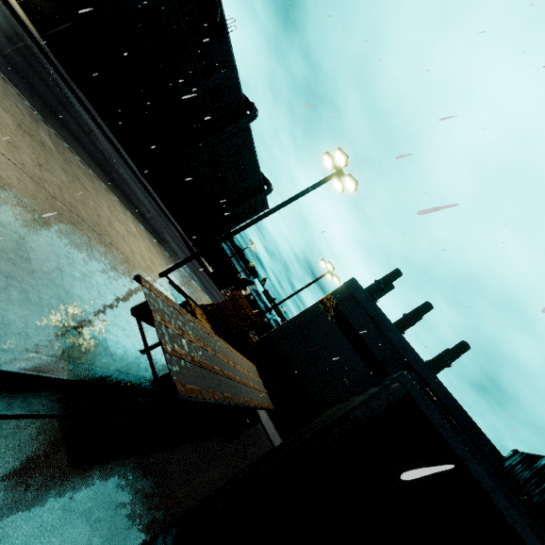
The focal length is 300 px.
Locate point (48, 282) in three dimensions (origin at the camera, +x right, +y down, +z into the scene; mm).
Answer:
(-3839, 181, 5321)

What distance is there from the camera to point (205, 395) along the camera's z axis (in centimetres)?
511

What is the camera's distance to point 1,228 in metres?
5.00

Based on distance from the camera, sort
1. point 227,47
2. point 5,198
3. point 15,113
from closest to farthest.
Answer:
point 5,198 → point 15,113 → point 227,47

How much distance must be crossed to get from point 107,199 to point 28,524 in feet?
40.3

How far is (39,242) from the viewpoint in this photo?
5812mm

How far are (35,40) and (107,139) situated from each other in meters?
7.75

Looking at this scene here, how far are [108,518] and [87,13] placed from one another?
3345 cm

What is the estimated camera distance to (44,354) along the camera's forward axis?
4210 mm

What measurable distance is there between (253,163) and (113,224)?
3685 centimetres

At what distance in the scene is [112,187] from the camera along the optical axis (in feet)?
56.0

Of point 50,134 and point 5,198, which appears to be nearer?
point 5,198

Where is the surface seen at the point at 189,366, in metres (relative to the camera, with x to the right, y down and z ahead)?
(-1.40, 1.61, 5.17)

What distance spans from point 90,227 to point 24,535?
7.66 metres

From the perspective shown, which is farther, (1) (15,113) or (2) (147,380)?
(1) (15,113)

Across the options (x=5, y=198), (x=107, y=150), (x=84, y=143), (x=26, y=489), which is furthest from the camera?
(x=107, y=150)

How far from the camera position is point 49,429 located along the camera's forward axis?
390cm

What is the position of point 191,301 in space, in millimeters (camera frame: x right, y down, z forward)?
(-3840, 1409, 14616)

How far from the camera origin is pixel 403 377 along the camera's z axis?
3075 mm

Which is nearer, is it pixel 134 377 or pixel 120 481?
pixel 120 481

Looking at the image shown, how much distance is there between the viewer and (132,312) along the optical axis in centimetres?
499

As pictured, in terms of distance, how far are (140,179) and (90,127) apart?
10322 millimetres

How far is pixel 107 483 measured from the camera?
13.9ft
